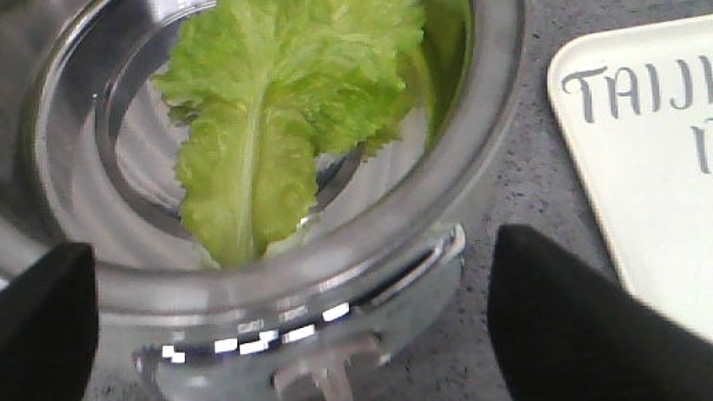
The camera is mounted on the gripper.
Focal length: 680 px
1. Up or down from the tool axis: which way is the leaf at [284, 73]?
down
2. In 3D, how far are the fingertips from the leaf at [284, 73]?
approximately 0.183 m
